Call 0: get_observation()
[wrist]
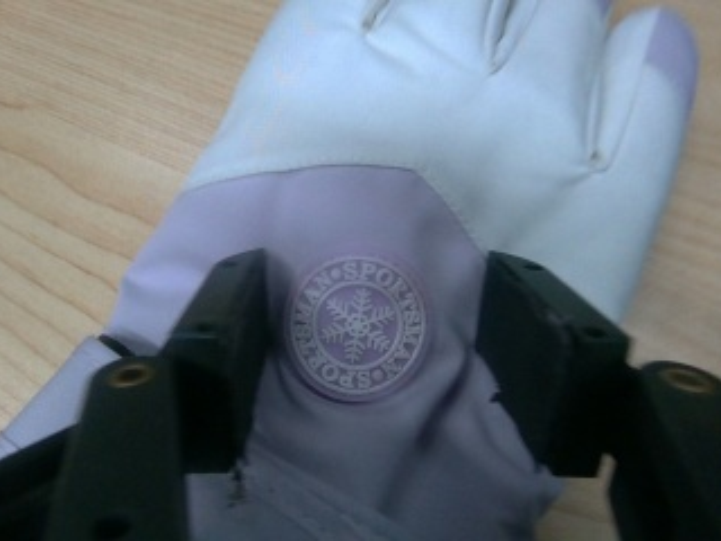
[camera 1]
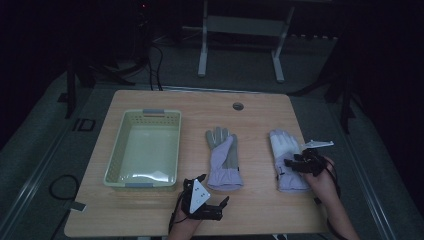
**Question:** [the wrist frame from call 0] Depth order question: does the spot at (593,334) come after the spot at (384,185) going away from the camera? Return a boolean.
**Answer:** False

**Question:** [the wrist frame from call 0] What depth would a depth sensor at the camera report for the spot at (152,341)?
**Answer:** 99 mm

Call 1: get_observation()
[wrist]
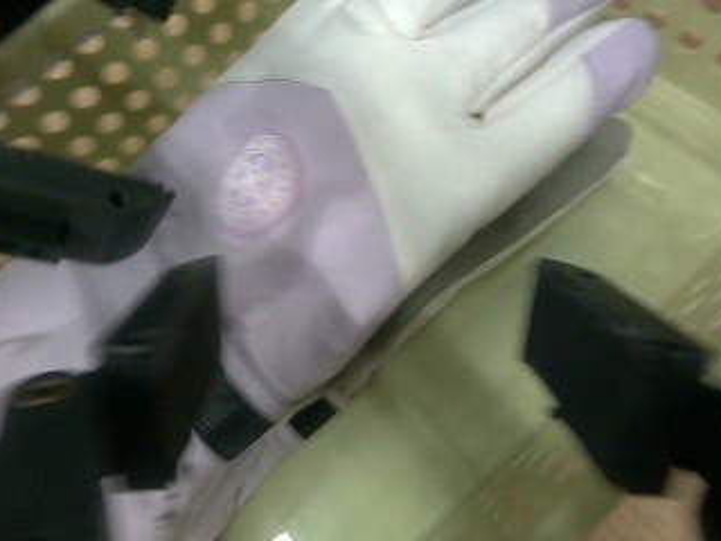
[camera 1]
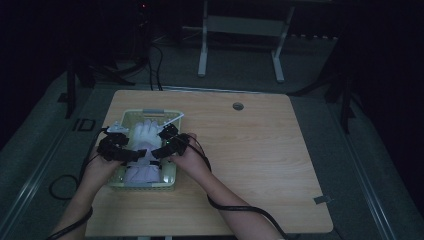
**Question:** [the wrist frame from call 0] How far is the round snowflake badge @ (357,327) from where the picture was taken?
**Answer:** 97 mm

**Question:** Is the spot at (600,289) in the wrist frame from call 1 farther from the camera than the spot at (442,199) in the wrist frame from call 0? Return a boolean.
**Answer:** False

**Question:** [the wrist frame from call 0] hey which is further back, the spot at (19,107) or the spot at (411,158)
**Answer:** The spot at (19,107)

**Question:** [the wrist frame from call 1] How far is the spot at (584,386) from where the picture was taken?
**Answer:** 76 mm

